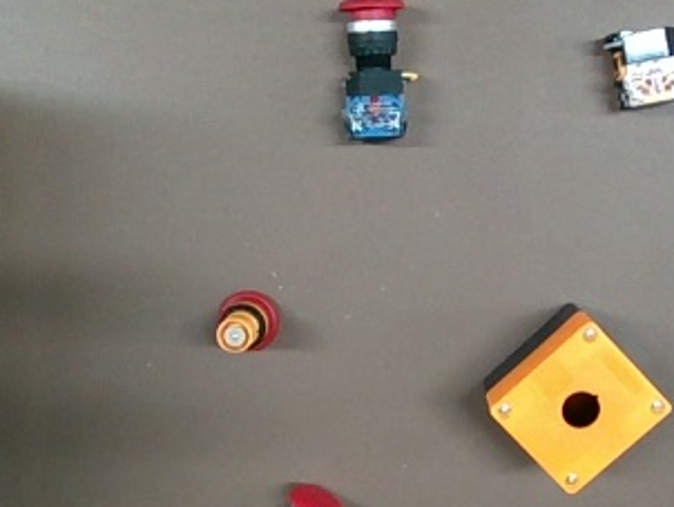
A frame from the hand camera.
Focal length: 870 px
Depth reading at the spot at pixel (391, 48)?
About 50.2 cm
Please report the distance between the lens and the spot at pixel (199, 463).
About 56.8 cm
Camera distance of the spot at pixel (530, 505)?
About 55.2 cm
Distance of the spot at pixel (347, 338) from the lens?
About 54.9 cm
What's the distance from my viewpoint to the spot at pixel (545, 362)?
About 47.6 cm
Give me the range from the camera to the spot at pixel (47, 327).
About 56.6 cm
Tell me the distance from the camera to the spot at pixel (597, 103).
About 51.7 cm
